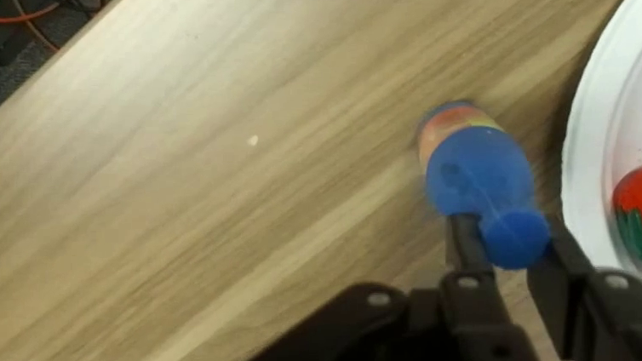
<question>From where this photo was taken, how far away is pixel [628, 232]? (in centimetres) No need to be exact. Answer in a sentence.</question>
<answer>Along the camera's viewing axis, pixel [628, 232] is 23 centimetres out.</answer>
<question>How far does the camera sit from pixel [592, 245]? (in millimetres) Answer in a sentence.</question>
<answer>From the viewpoint of this photo, pixel [592, 245] is 237 millimetres away.</answer>
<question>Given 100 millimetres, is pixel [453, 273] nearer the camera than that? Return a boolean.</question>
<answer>false</answer>
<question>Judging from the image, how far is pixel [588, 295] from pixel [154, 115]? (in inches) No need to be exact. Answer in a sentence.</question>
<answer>Pixel [588, 295] and pixel [154, 115] sit about 8 inches from each other.</answer>
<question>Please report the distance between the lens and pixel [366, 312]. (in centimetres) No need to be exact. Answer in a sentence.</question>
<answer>Pixel [366, 312] is at a depth of 12 centimetres.</answer>
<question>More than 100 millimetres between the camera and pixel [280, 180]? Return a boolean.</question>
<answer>true</answer>
